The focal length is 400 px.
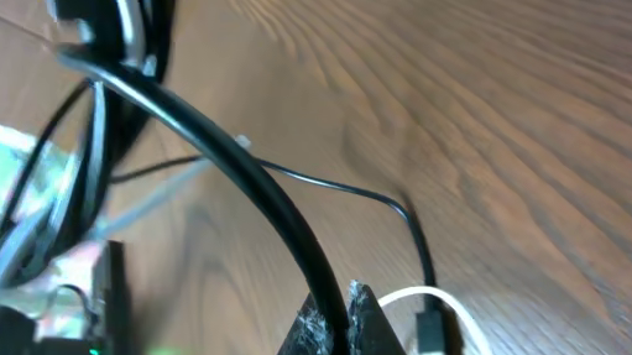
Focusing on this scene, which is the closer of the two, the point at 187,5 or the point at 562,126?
the point at 562,126

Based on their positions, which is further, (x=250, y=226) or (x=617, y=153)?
(x=250, y=226)

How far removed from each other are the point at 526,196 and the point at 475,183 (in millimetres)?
28

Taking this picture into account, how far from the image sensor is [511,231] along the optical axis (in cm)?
19.3

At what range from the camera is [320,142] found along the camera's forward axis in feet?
1.088

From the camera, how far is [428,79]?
0.873 ft

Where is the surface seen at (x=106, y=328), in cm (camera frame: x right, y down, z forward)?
(-25.0, 18.1, 48.4)

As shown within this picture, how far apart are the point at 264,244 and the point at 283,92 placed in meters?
0.156

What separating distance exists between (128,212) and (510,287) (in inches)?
24.23

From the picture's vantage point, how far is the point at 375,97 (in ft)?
0.984

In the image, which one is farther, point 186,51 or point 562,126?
point 186,51

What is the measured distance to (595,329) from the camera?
15.5cm

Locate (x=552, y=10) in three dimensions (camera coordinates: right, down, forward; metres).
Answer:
(0.130, -0.092, 0.215)

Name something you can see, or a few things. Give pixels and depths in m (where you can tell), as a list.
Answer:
- black cable (247,173)
- black plug (433,335): 0.196 m

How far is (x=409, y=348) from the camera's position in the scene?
21.2cm

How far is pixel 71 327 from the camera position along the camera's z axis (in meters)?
0.510

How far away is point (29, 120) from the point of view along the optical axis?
2.689 feet

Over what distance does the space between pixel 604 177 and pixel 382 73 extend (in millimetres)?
171
